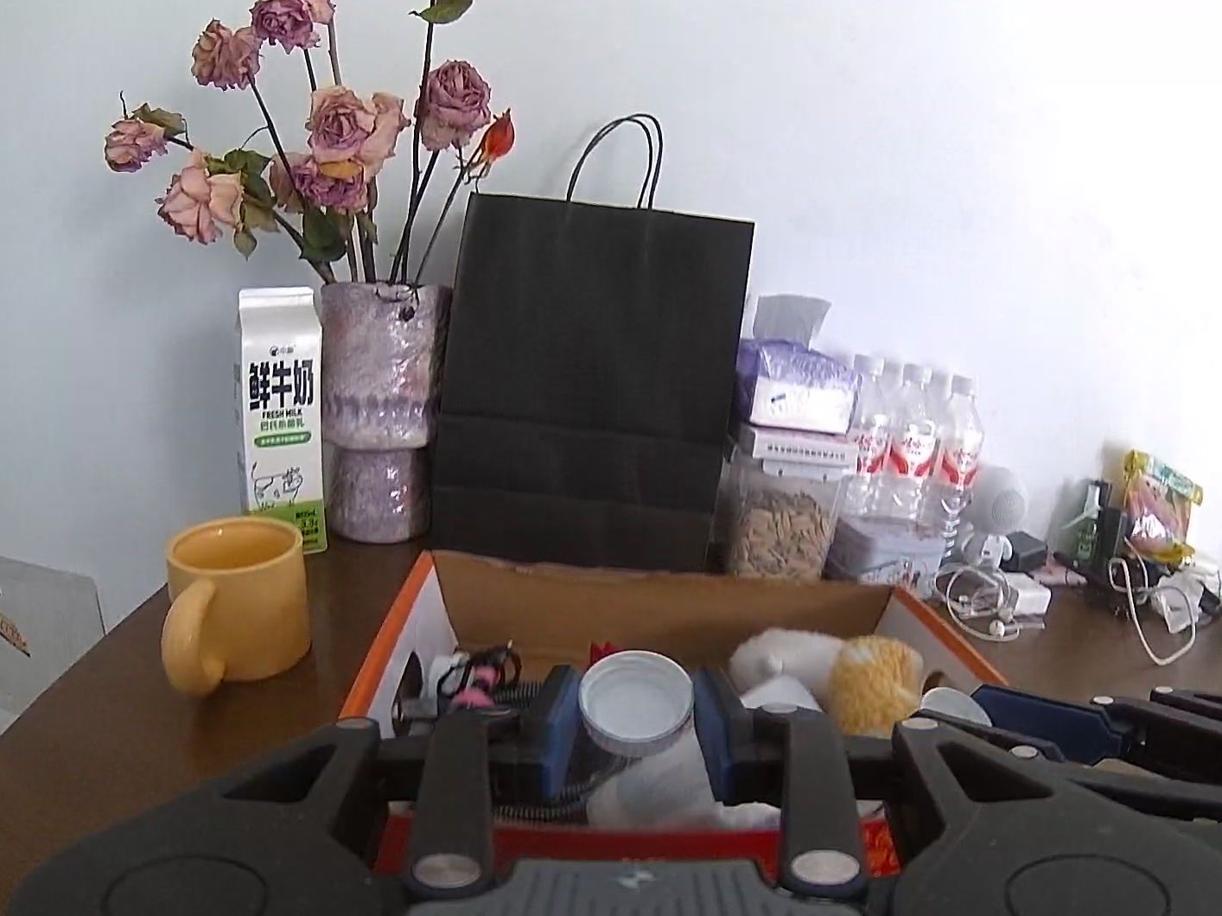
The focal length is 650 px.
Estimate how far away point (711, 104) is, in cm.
56.1
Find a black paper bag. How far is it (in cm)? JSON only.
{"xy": [591, 346], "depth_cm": 53.4}
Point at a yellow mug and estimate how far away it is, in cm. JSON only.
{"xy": [236, 575], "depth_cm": 31.3}
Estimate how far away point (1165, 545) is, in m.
0.711
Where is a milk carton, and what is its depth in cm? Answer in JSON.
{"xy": [279, 322], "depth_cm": 45.5}
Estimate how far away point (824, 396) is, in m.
0.534
